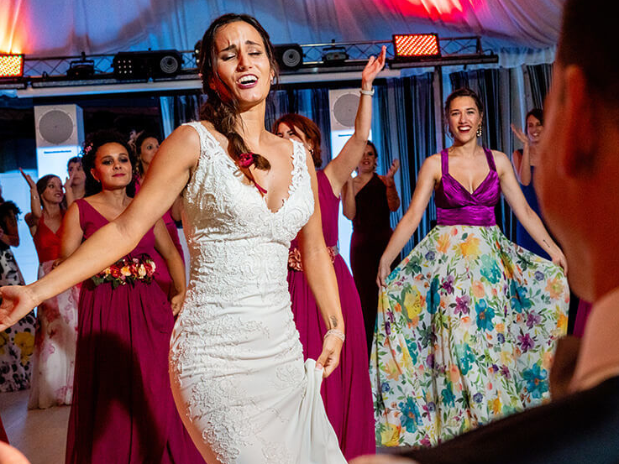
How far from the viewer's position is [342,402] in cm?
376

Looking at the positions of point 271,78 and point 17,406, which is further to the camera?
point 17,406

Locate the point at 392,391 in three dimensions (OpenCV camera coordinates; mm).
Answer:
(468, 897, 4307)

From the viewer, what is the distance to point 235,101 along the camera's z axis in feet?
7.57

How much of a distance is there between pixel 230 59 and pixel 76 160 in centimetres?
550

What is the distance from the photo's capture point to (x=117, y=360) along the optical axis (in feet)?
12.0

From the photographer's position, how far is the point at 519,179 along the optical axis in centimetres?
619

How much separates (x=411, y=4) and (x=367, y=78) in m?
6.39

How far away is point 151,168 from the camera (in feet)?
6.90

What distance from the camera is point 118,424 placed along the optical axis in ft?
11.8

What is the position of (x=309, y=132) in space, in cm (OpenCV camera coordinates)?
(0, -53, 407)

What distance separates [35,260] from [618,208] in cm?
1126

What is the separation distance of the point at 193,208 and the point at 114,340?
1746mm

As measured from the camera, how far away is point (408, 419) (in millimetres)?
4311

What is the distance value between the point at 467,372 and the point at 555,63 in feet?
12.2

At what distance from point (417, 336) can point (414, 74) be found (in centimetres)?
726

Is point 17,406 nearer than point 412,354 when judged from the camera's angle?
No

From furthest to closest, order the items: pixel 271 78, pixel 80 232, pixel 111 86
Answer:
pixel 111 86 > pixel 80 232 > pixel 271 78

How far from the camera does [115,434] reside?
141 inches

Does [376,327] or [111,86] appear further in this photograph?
[111,86]

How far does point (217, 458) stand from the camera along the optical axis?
195 centimetres

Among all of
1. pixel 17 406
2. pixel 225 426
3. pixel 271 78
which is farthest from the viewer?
pixel 17 406

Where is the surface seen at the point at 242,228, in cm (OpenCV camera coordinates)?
(-19, -1, 215)
